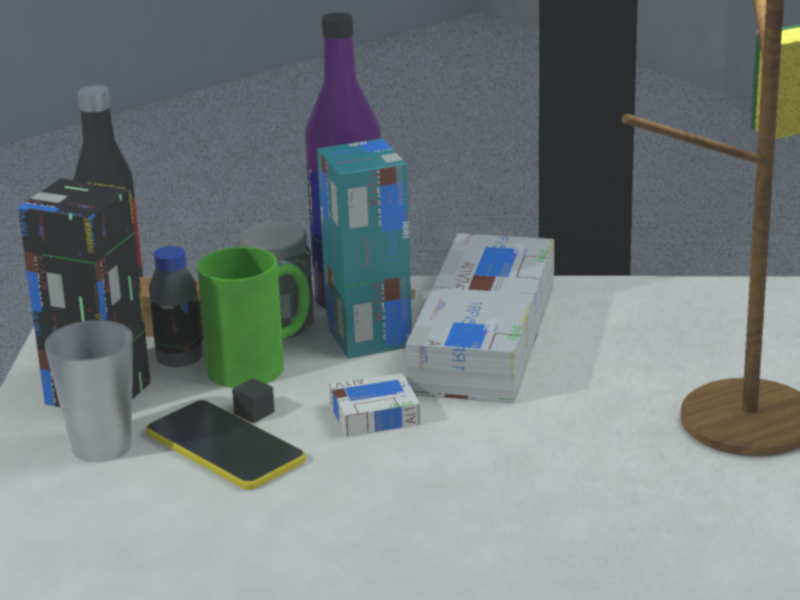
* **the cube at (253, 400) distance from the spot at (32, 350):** 0.3 m
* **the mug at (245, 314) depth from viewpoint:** 1.7 m
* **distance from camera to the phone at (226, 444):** 1.6 m
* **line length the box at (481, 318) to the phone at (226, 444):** 0.3 m
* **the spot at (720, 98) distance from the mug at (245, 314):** 3.4 m
